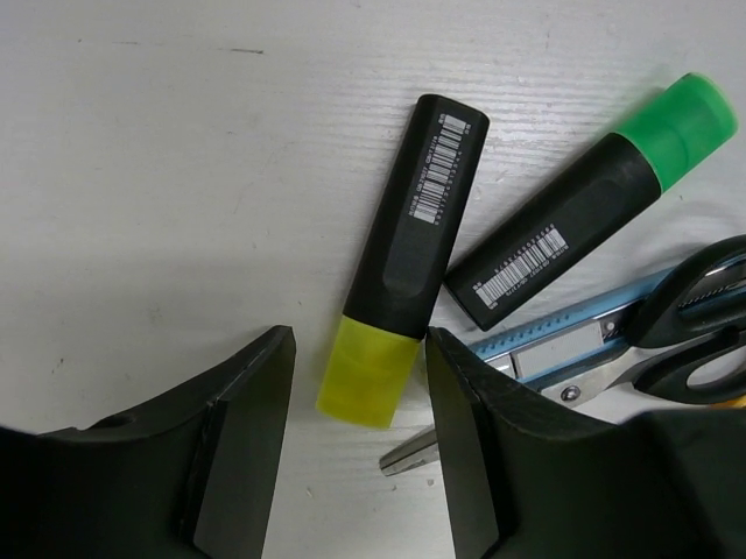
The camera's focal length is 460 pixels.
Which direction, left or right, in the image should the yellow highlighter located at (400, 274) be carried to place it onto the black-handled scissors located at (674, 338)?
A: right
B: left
A
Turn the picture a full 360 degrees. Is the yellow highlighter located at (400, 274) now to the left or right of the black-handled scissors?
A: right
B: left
B
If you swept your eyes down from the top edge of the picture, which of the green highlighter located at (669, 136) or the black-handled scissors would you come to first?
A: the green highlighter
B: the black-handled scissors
A
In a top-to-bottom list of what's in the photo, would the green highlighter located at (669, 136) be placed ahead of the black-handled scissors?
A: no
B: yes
B
